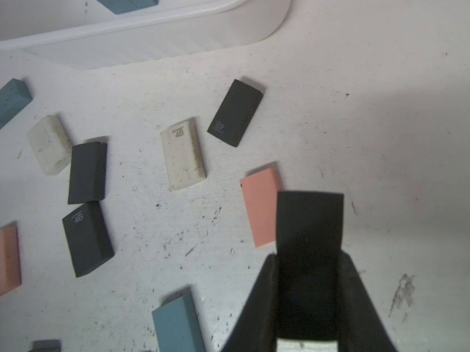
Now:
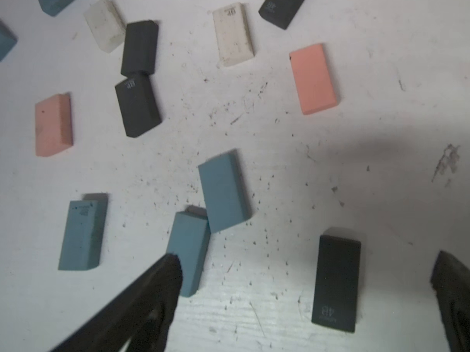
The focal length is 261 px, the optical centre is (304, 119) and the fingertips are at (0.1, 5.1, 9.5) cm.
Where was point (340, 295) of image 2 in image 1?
out of view
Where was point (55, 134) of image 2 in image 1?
[0, 276]
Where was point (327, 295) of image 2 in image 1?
out of view
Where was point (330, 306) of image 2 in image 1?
out of view
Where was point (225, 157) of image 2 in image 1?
[179, 298]
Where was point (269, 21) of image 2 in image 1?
[219, 139]
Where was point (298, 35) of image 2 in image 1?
[250, 153]
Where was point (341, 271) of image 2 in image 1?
out of view
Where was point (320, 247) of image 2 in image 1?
out of view
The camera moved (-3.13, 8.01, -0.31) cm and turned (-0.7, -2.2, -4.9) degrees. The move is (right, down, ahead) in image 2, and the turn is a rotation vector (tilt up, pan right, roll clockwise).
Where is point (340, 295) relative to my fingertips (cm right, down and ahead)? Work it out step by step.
Same point in image 1: out of view, so can't triangulate
Depth by eye: about 15.0 cm
Right of the camera: about 2.1 cm
Down from the camera: about 9.5 cm
From the fingertips = (right, down, depth) - fingertips = (2.1, 9.5, 15.0) - (0.1, 5.1, 9.5) = (2.0, 4.4, 5.5) cm
Between the fingers? no
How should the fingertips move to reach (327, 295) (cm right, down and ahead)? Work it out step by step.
Same point in image 1: out of view, so can't triangulate
Depth by eye: about 15.2 cm
Right of the camera: about 1.3 cm
Down from the camera: about 9.6 cm
From the fingertips = (right, down, depth) - fingertips = (1.3, 9.6, 15.2) - (0.1, 5.1, 9.5) = (1.2, 4.5, 5.7) cm
Between the fingers? no
